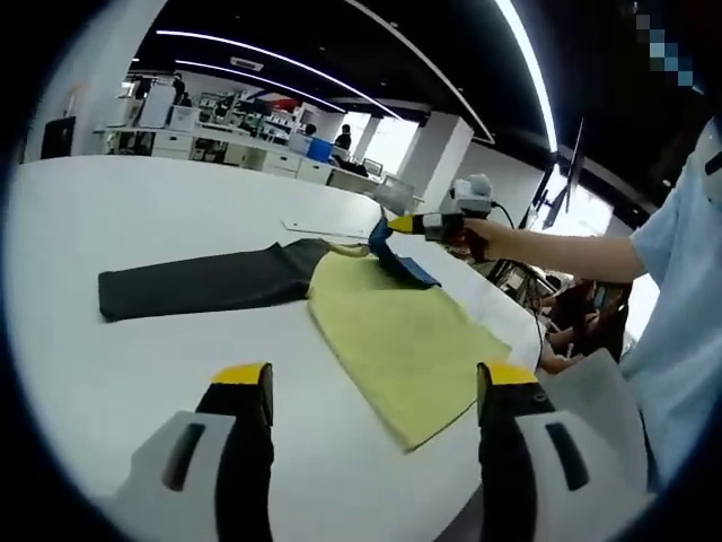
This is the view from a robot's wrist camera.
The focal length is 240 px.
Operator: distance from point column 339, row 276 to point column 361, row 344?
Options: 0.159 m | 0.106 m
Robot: 0.159 m
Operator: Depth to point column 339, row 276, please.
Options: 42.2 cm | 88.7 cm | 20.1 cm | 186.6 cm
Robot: 42.2 cm
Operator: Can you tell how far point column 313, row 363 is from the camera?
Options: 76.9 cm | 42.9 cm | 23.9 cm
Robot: 23.9 cm
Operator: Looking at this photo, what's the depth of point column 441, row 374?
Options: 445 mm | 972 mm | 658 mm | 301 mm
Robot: 301 mm
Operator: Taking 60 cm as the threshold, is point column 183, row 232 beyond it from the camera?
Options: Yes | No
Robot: No
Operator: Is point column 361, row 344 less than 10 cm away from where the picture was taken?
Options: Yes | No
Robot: No
